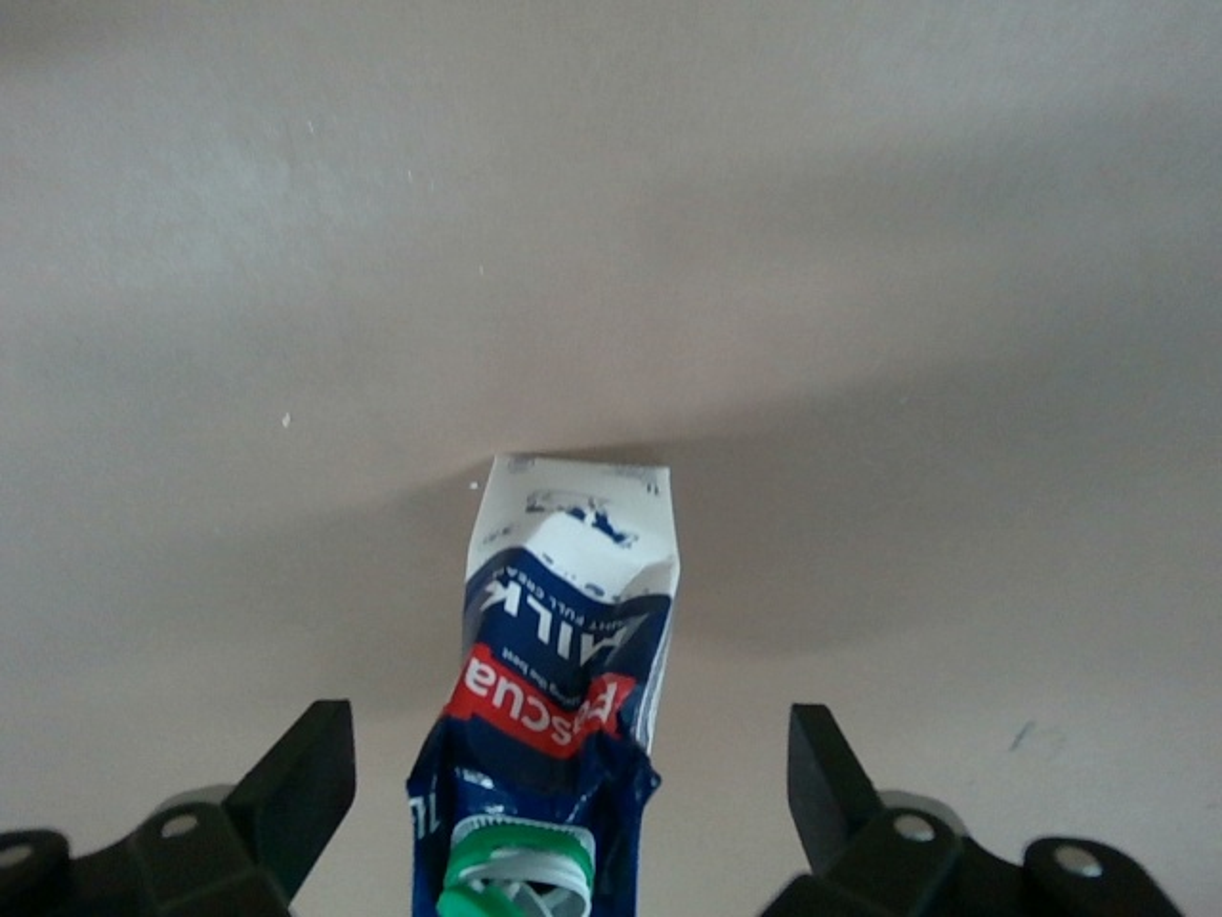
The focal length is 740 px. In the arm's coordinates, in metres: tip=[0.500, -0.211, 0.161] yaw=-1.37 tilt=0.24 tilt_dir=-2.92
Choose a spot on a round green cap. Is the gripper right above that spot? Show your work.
Round green cap: pixel (518, 877)
Going straight down, the gripper lands at: (570, 746)
Error right in the picture ~ -0.009 m
Error up in the picture ~ -0.005 m
Picture right, in the arm's axes = (cos(yaw), sin(yaw)) = (cos(-1.37), sin(-1.37)) = (0.199, -0.980)
Picture up, in the arm's axes = (-sin(yaw), cos(yaw)) = (0.980, 0.199)
Move = error right * picture right + error up * picture up = -0.009 * (0.199, -0.980) + (-0.005) * (0.980, 0.199) = (-0.007, 0.008) m
Target = tip + move = (0.500, -0.211) + (-0.007, 0.008) = (0.493, -0.203) m
Length of the move = sqrt((-0.007)**2 + 0.008**2) = 0.011 m
Lined up (within 0.02 m)? 0.011 < 0.02, so yes
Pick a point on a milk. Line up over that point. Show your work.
Milk: pixel (566, 671)
Going straight down, the gripper lands at: (570, 746)
Error right in the picture ~ -0.003 m
Error up in the picture ~ 0.008 m
Picture right, in the arm's axes = (cos(yaw), sin(yaw)) = (cos(-1.37), sin(-1.37)) = (0.199, -0.980)
Picture up, in the arm's axes = (-sin(yaw), cos(yaw)) = (0.980, 0.199)
Move = error right * picture right + error up * picture up = -0.003 * (0.199, -0.980) + 0.008 * (0.980, 0.199) = (0.007, 0.005) m
Target = tip + move = (0.500, -0.211) + (0.007, 0.005) = (0.507, -0.206) m
Length of the move = sqrt(0.007**2 + 0.005**2) = 0.009 m
Lined up before the move (within 0.02 m)? 0.009 < 0.02, so yes
